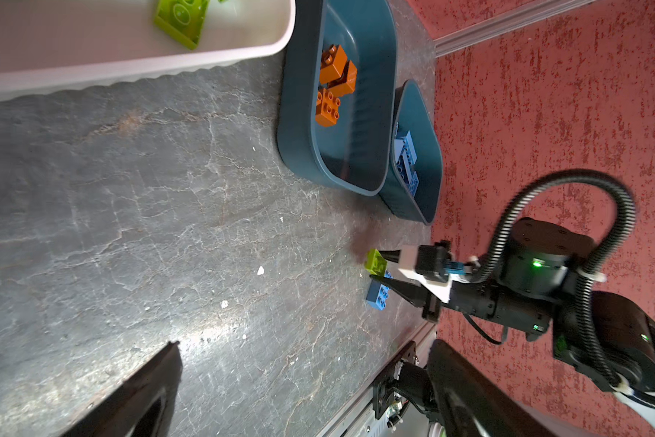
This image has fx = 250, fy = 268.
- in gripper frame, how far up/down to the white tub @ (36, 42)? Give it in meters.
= up: 0.105
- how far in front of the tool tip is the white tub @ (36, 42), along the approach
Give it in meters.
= 0.111
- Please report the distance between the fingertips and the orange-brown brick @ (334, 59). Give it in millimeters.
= 303
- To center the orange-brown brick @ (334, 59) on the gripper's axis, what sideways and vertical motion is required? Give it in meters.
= right: 0.039, up: 0.106
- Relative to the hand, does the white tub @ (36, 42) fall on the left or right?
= left
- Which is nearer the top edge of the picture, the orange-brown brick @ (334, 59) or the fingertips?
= the orange-brown brick @ (334, 59)
